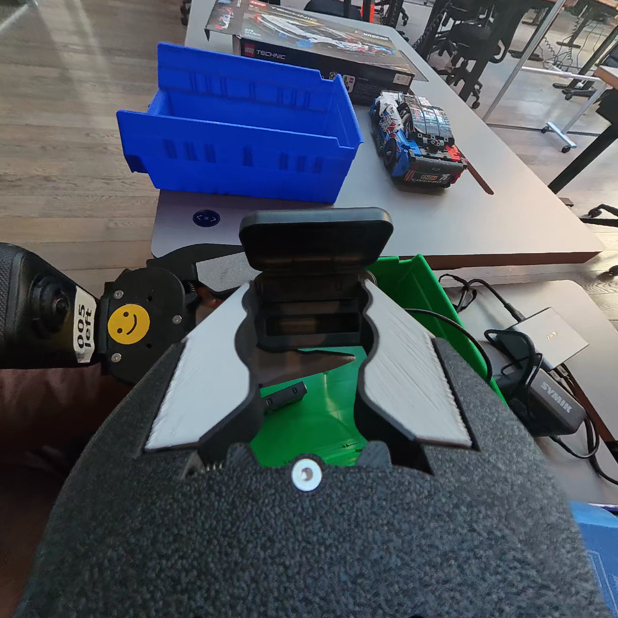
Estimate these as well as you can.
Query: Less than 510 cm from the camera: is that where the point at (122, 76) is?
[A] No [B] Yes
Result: B
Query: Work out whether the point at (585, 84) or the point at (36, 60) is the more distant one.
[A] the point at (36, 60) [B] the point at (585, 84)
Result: B
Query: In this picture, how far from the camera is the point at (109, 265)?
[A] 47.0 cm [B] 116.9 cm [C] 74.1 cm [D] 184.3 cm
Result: B
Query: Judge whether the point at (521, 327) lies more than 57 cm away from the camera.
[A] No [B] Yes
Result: A
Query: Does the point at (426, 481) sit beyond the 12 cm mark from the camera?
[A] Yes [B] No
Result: B
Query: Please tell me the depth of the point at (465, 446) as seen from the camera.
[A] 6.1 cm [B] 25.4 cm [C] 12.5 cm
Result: A
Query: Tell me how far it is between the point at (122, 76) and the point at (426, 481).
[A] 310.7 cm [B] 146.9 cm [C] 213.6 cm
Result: A
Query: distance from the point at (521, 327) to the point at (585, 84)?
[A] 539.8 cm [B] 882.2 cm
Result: A
